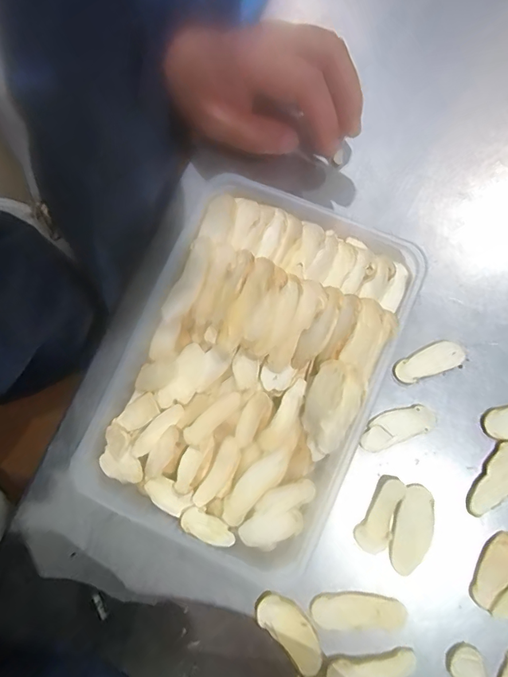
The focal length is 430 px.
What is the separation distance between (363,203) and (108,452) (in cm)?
24.8

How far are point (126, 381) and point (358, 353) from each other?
15.5 cm

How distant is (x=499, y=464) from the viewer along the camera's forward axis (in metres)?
0.277

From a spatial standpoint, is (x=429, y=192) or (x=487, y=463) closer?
(x=487, y=463)

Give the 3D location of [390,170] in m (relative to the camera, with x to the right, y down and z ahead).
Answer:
(0.100, -0.123, 0.315)

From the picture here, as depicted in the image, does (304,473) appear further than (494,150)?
No

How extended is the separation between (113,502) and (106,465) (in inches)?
0.97

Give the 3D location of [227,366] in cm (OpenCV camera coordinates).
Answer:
(-1.8, 1.9, 28.5)

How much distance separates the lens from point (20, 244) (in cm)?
20.2

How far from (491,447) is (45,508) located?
30.3 cm

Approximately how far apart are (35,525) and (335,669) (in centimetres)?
21.6

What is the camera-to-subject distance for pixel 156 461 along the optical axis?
0.910ft

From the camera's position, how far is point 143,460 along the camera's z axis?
0.279m

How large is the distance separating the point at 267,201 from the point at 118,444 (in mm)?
190

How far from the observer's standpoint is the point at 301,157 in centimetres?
31.3

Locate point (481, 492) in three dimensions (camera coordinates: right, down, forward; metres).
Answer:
(0.147, 0.099, 0.278)

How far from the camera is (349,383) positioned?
0.263 metres

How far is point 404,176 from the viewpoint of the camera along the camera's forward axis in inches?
12.27

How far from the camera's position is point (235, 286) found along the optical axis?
0.908 feet

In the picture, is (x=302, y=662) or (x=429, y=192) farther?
(x=429, y=192)

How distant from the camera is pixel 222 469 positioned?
0.904 feet
